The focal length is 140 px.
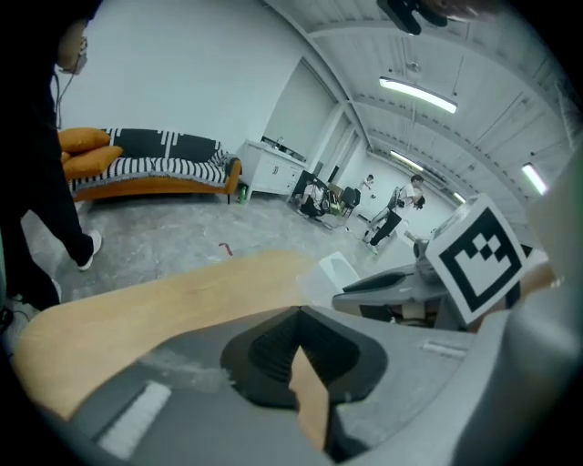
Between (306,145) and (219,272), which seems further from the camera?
(306,145)

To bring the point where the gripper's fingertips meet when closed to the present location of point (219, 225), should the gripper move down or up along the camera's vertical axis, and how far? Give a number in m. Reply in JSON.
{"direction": "up", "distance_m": 0.161}

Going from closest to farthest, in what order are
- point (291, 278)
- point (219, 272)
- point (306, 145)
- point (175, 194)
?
point (219, 272)
point (291, 278)
point (175, 194)
point (306, 145)

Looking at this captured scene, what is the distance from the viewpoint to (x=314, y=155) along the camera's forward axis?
2942 mm

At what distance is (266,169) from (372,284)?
198.2cm

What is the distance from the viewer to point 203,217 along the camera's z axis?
114.8 cm

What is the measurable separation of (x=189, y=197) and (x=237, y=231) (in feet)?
2.484

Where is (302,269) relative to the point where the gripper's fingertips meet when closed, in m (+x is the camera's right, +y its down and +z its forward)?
(0.018, 0.065, 0.371)

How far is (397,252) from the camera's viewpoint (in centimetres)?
179.9

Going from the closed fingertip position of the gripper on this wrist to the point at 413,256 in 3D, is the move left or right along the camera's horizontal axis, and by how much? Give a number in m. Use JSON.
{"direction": "right", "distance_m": 1.720}

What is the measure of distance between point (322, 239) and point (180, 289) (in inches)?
68.55

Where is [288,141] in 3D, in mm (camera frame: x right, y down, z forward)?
(-143, -1860, 2357)

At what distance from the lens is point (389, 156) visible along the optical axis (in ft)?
12.990

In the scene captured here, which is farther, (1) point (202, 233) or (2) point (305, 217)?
(2) point (305, 217)

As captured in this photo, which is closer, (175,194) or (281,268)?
(281,268)

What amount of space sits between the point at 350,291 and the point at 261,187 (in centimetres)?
203.0

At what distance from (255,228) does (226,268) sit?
1.080m

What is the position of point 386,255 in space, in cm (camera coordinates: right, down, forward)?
(142.0, 28.8, 191.2)

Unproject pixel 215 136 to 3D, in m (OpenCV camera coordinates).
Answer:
(-1.027, -1.296, 1.380)

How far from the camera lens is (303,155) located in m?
2.890

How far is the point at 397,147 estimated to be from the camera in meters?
2.987

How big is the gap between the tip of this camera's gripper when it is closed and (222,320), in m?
0.231

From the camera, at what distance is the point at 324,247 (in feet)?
5.675

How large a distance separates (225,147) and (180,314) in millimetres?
2088

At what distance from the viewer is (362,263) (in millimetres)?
1813

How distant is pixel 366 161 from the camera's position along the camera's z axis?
4412 mm

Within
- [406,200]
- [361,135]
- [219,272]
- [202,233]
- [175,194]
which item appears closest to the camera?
[219,272]
